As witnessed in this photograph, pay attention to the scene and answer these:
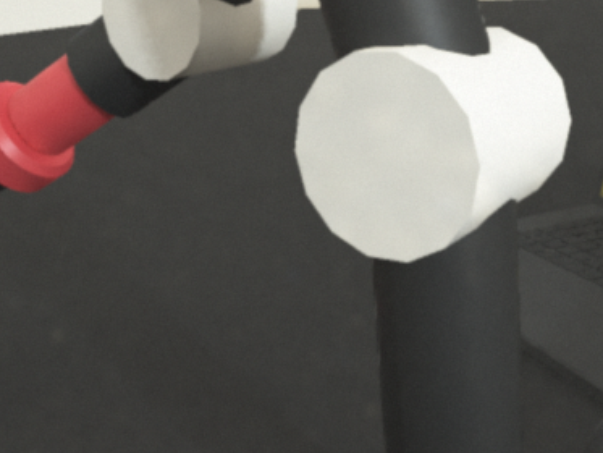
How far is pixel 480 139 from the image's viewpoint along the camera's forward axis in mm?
245

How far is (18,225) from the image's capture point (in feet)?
3.276

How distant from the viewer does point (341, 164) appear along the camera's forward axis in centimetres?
27.2

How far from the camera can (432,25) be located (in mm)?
260

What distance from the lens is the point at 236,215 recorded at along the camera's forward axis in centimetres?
95.8

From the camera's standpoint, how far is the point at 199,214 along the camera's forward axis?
97.8cm

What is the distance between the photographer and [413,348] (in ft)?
0.950
